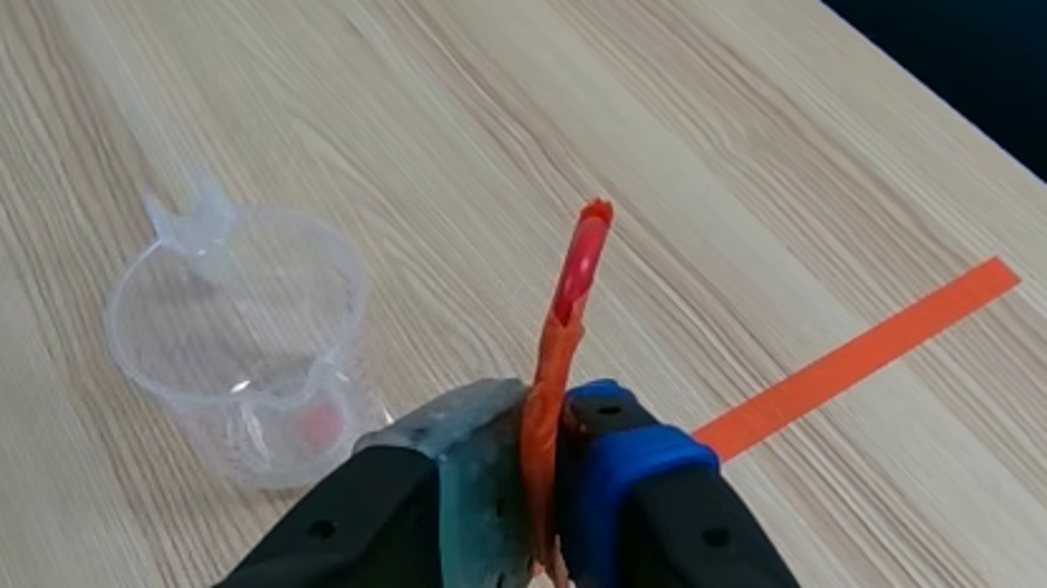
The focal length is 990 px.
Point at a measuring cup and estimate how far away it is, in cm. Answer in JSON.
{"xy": [235, 319], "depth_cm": 46.1}
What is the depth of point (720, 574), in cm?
8.4
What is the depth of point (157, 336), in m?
0.450
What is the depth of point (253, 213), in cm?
38.6
